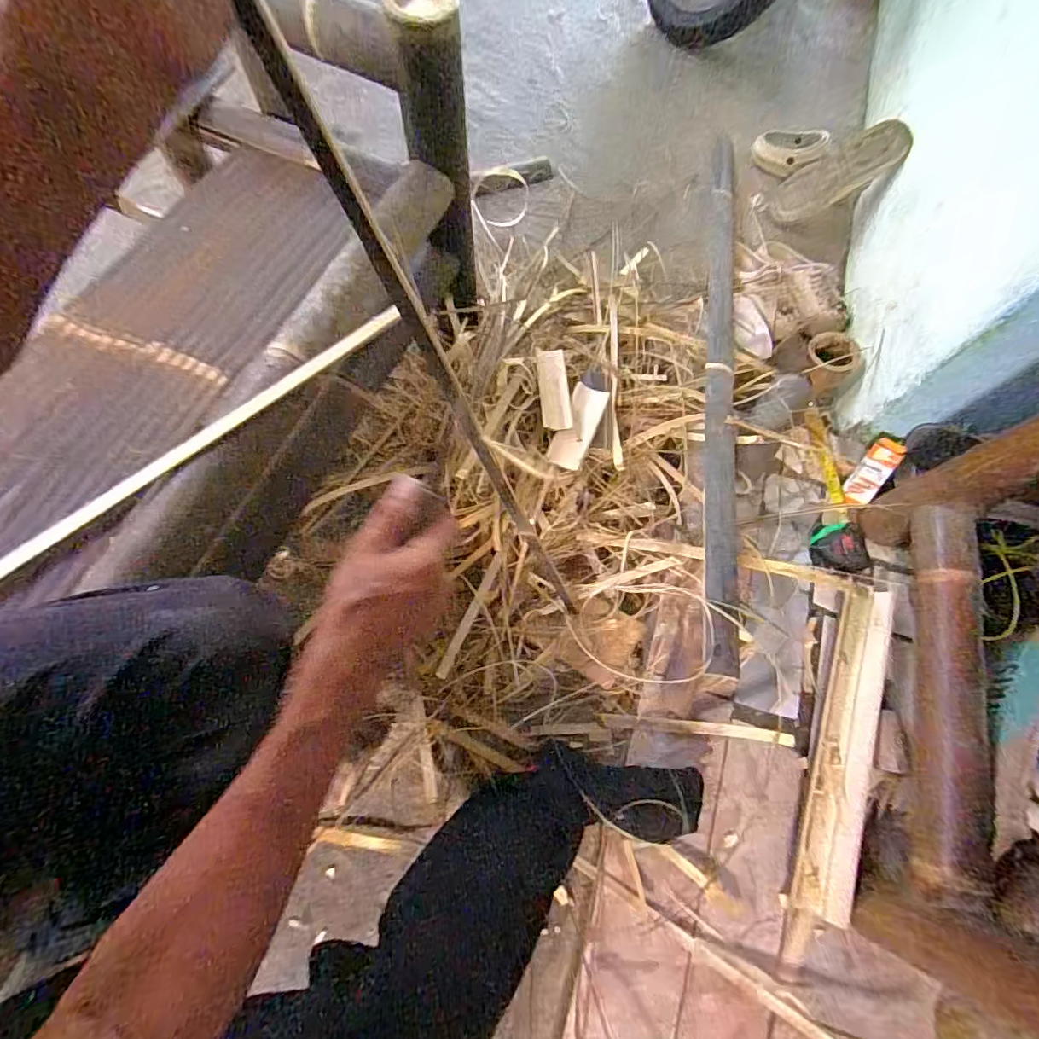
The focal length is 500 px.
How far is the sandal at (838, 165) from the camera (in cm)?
105.6
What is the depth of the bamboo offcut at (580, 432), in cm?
79.1
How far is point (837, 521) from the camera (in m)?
0.801
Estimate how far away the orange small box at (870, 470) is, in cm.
81.3
